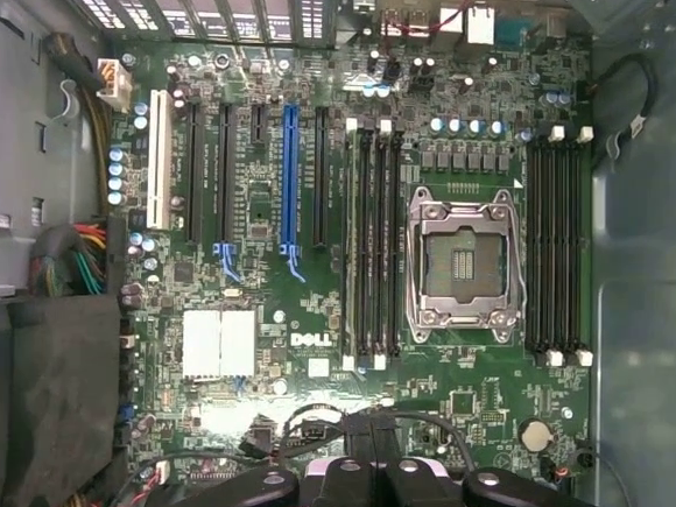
Input: Please report the distance between the lens and the spot at pixel x=244, y=2. A rough figure will do.
Output: 26 cm
Input: In terms of distance from the camera, does the spot at pixel x=113, y=330 exceed the spot at pixel x=420, y=178? Answer yes or no.
Output: no
Input: Quick one: depth of the spot at pixel x=387, y=65? A rough figure will do.
Output: 30 cm
Input: what depth is the spot at pixel x=578, y=29 at
A rough figure will do.
Output: 31 cm
